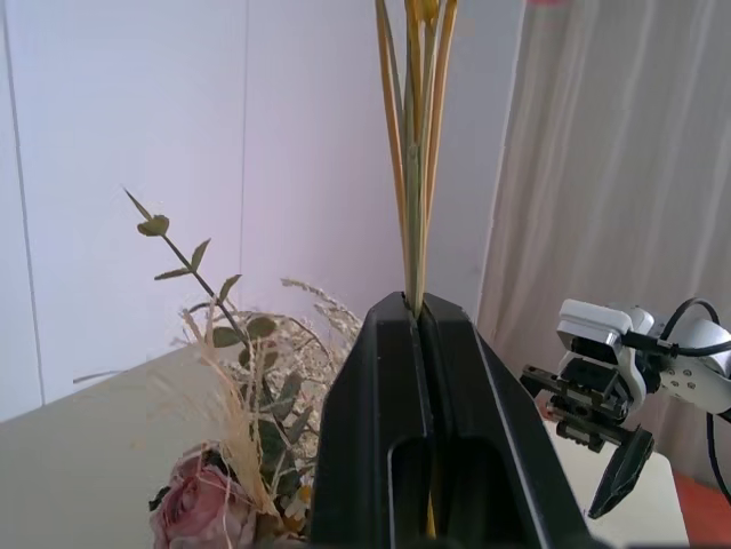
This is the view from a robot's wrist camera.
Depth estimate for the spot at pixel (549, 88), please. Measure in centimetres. Somewhere near 129.0 cm.
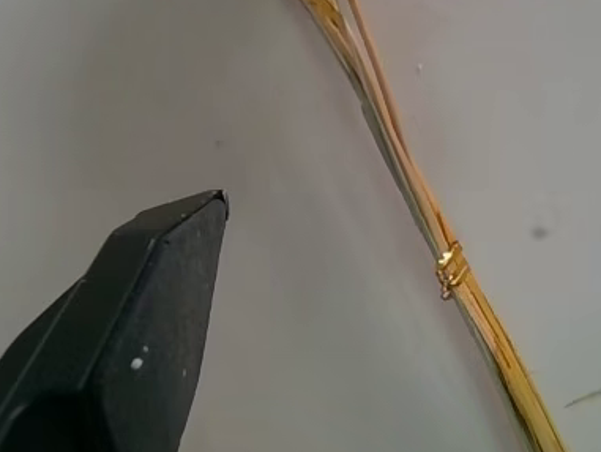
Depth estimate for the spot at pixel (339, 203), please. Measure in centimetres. Somewhere near 17.1 cm.
